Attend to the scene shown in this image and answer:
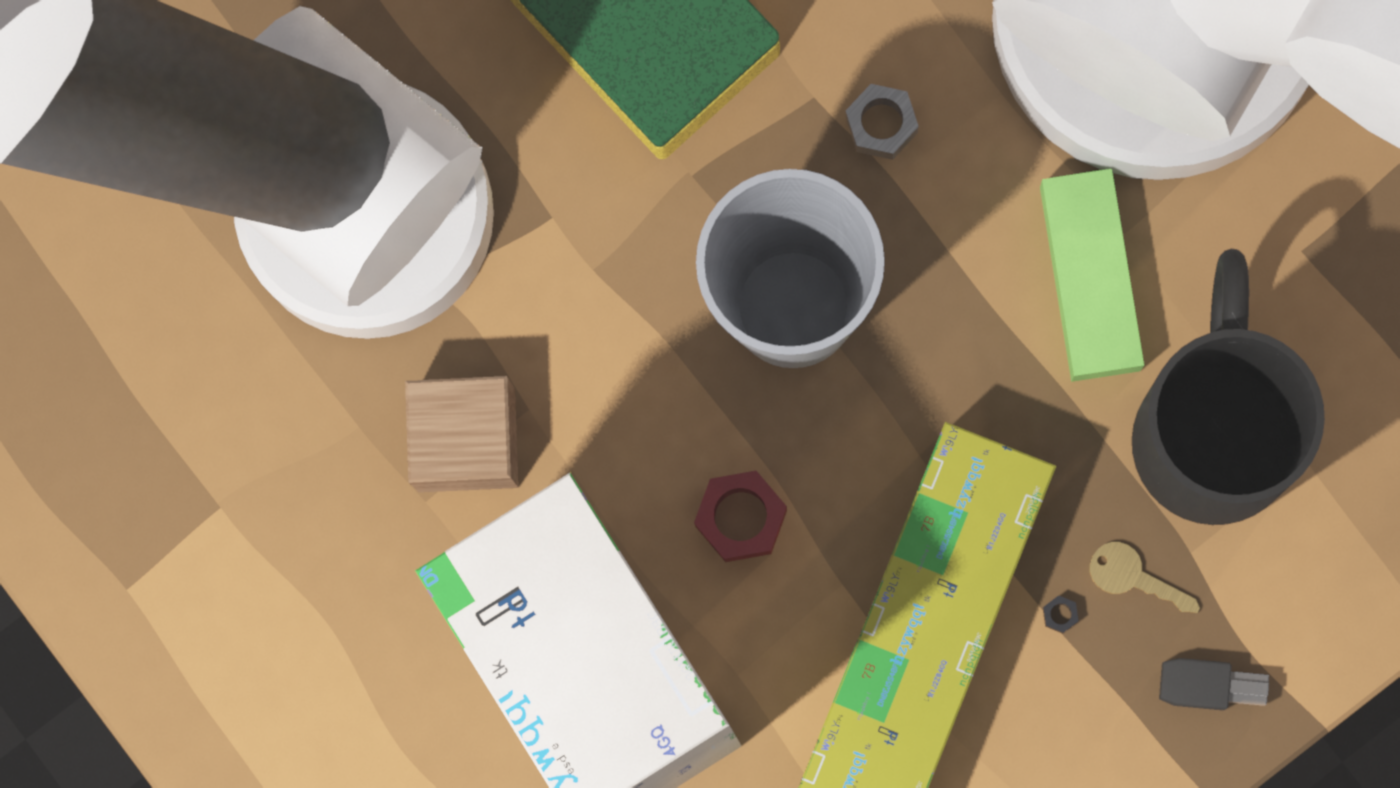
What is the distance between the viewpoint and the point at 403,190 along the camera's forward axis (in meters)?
1.410

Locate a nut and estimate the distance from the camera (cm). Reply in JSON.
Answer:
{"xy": [881, 98], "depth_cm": 156.2}

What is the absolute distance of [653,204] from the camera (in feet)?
5.156

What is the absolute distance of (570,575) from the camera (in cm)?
136.8

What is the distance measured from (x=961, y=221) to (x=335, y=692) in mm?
311

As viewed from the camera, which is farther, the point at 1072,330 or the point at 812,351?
the point at 1072,330

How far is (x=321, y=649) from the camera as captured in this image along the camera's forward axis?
1.553 m

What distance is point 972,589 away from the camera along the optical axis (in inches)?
59.43

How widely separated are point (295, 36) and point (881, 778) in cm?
36.0

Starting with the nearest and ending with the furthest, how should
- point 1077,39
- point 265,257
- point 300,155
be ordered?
point 300,155 → point 1077,39 → point 265,257

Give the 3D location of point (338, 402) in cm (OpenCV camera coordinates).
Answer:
(-14.4, 0.3, 156.6)

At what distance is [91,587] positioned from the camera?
61.40 inches

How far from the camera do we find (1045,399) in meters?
1.556

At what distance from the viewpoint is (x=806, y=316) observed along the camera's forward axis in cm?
156.0

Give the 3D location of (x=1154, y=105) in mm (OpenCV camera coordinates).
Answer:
(169, -107, 1461)

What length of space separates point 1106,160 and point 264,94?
0.430 m

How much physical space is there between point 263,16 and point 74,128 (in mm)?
538

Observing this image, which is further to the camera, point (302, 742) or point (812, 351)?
point (302, 742)
